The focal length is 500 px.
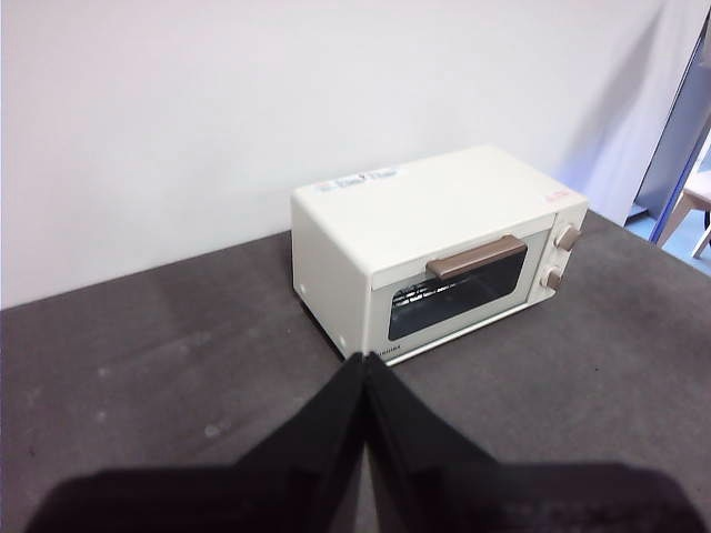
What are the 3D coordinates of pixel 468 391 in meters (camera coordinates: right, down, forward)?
(0.138, 0.165, 0.669)

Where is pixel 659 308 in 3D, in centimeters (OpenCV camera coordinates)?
(48.0, 6.7, 82.4)

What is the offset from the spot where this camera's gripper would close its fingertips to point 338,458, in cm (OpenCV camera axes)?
(-0.5, 0.3, -3.7)

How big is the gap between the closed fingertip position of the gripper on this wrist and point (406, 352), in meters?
0.564

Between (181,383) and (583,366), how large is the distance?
0.550 m

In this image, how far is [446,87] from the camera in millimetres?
946

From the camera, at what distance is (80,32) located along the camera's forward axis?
595 mm

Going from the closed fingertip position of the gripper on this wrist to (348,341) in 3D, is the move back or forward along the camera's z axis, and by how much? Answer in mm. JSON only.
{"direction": "forward", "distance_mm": 526}

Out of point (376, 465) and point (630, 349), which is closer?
point (376, 465)

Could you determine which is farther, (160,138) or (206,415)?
(160,138)

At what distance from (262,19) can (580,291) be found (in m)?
0.648

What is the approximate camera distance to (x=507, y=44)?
3.161 feet

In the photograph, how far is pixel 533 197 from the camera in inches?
26.73

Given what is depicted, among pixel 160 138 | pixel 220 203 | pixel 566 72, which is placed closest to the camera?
pixel 160 138

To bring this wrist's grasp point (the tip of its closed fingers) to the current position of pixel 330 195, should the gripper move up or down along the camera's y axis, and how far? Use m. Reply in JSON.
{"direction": "up", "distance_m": 0.122}

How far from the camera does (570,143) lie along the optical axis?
1284mm

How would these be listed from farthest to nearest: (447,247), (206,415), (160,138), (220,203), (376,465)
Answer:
1. (220,203)
2. (160,138)
3. (206,415)
4. (447,247)
5. (376,465)

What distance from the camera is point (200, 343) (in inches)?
28.00

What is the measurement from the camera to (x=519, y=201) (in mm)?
666

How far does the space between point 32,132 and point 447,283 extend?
1.793 ft

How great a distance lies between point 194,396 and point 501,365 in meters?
0.413

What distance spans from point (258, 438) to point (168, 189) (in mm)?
400

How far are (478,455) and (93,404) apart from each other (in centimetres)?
66.2

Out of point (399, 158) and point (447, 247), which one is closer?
point (447, 247)

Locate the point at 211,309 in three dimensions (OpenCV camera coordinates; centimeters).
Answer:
(-23.1, 6.4, 76.7)

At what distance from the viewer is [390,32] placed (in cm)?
81.8

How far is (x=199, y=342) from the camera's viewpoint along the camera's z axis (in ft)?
2.339
